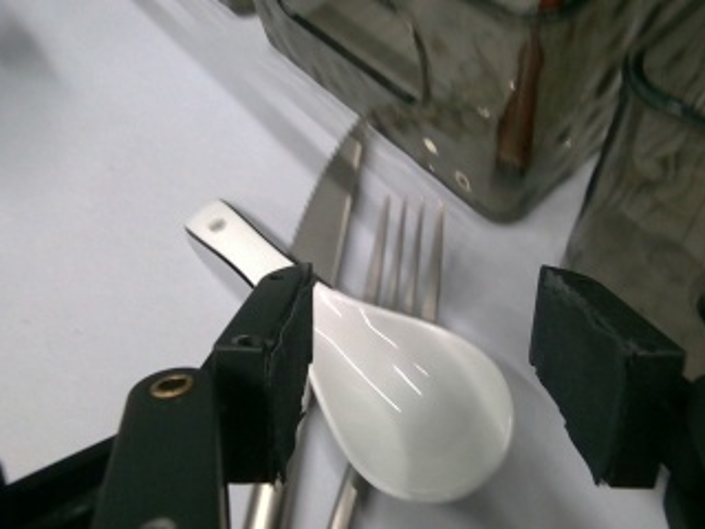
Of point 633,413 and point 333,223, the more distant from the viewpoint is point 333,223.
The distance from the camera to point 465,501 comes out to 4.8 inches.
Point 221,102 appears at a camera distance of 8.3 inches.
The depth at point 362,373 is 5.1 inches.
From the lens, point 371,294 is about 6.0 inches away.
The depth at point 587,120 is 5.3 inches.
